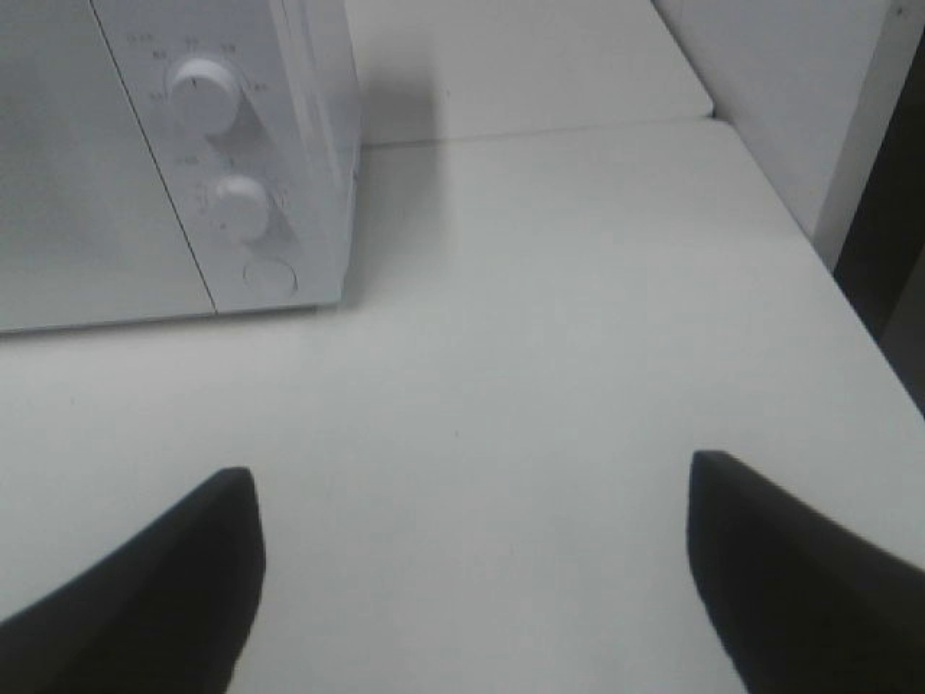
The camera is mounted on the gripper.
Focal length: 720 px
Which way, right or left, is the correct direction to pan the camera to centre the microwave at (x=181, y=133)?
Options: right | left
left
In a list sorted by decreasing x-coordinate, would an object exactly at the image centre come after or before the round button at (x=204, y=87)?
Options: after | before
before
